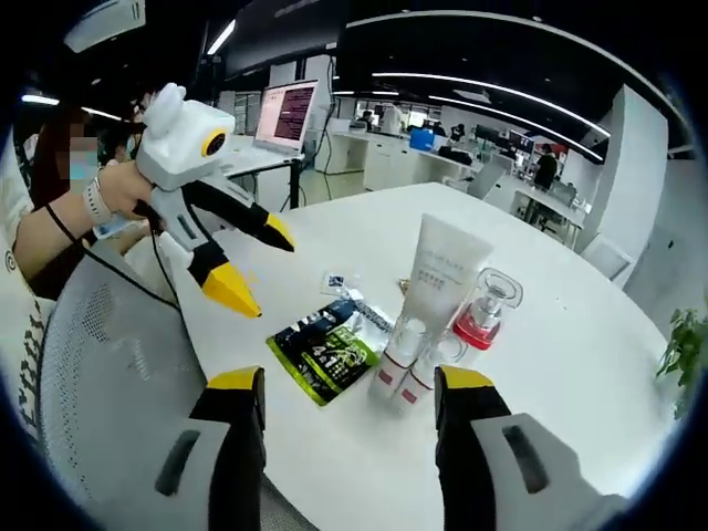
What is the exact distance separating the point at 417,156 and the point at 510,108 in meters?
3.904

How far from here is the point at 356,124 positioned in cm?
338.3

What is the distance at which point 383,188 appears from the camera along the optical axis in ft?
9.243

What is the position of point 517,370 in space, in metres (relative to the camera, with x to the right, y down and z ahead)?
(0.244, 0.152, 0.255)

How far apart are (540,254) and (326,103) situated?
4.020 m

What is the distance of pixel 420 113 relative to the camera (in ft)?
14.919

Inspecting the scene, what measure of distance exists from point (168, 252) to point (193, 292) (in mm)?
245

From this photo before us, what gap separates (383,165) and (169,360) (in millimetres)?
2894

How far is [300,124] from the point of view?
22.18 inches

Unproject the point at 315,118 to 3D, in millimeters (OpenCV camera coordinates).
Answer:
(-569, -2430, 3273)

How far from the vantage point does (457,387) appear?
0.084 meters

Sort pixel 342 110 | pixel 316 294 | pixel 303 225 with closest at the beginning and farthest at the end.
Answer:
1. pixel 316 294
2. pixel 303 225
3. pixel 342 110

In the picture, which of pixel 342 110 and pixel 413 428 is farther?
pixel 342 110

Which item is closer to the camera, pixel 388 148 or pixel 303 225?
pixel 303 225

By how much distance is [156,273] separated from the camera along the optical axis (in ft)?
1.133

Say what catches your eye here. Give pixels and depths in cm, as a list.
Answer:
- red-collared pump bottle (483, 312): 15.1 cm
- tube (443, 274): 16.9 cm
- pouch (325, 350): 27.3 cm

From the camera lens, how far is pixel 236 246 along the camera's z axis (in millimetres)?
445

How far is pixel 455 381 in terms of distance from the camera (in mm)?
90
